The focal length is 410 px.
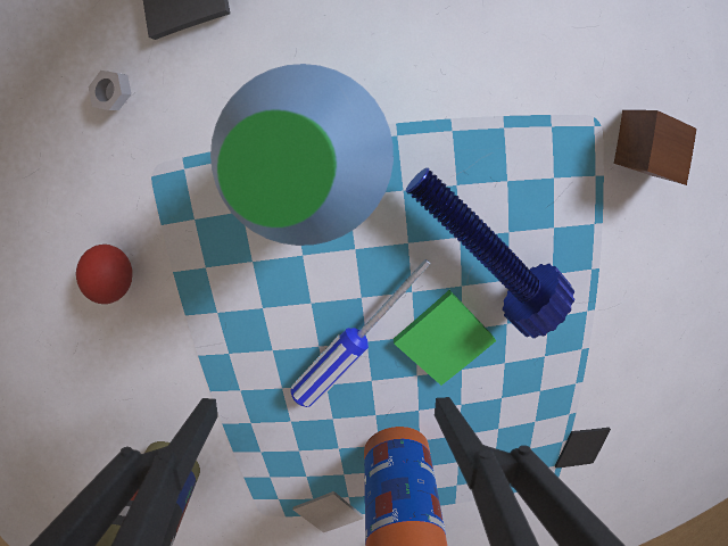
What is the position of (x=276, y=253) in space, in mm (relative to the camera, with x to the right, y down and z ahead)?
(-58, -13, 267)

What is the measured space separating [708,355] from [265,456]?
0.454 m

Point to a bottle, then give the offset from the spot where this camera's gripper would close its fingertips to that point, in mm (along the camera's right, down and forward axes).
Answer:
(298, 157), offset (1, -89, -76)

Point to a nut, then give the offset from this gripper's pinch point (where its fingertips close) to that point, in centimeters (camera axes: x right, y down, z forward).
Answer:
(101,88), offset (-16.0, -18.7, 4.4)

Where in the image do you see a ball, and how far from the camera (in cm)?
(104, 274), 23.0 cm

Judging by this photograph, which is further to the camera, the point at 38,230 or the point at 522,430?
the point at 522,430

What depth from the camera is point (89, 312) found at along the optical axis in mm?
281

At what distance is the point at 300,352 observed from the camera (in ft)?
0.964

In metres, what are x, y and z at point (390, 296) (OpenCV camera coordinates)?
(0.018, 0.016, 0.280)

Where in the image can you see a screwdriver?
(342, 352)

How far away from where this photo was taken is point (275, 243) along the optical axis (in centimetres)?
26.5

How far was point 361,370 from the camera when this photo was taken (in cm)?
30.0

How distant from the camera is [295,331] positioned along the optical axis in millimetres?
288

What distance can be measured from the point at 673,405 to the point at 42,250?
2.040 ft

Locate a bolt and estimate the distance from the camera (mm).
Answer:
(531, 292), 246 mm

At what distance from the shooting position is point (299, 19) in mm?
215

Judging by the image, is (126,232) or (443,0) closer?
(443,0)

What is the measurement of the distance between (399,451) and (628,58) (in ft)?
1.115

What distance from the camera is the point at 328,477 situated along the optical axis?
1.123 ft

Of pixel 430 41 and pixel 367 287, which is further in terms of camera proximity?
pixel 367 287

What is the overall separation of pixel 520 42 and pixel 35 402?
0.541 metres

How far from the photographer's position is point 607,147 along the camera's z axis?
0.803 feet

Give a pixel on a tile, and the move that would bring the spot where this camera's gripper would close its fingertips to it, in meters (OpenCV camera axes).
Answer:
[444,338], offset (0.074, -0.014, 0.111)
